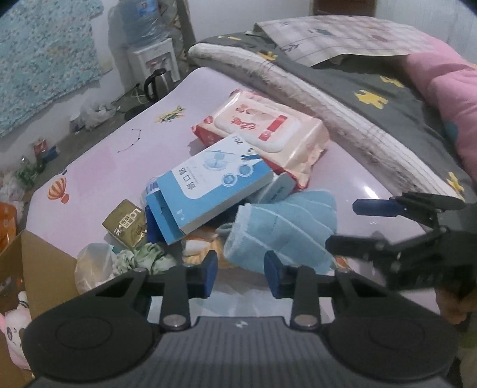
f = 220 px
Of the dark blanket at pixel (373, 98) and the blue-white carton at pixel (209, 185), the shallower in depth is the blue-white carton.
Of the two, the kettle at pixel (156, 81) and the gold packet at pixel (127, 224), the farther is the kettle.
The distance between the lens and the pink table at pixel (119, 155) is 38 centimetres.
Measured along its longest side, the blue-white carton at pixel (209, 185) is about 13 centimetres.
